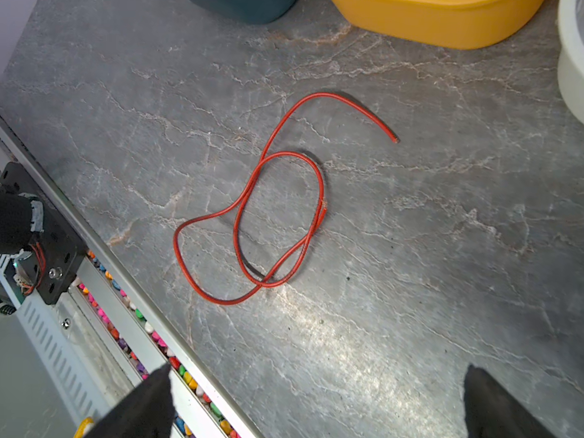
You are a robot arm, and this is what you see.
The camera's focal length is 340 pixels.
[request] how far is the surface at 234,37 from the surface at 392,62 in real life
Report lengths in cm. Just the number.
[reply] 15.7
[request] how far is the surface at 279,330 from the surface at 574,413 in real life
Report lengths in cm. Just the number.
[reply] 17.6
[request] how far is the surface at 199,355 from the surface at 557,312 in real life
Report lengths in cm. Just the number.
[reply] 25.0
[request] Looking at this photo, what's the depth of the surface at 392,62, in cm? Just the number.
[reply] 23.3
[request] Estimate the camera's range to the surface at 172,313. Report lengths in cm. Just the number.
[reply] 30.7
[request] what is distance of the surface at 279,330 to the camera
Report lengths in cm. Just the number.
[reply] 25.5
